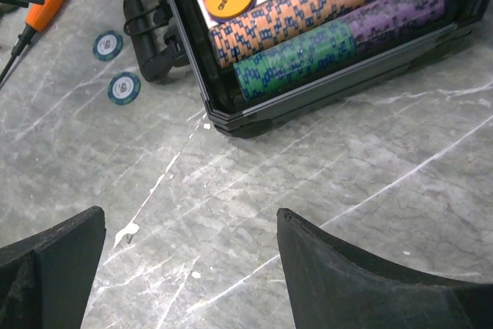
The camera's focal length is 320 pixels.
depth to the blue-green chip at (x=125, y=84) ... 36 cm
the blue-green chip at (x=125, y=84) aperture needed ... 4 cm
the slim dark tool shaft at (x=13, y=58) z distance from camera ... 41 cm
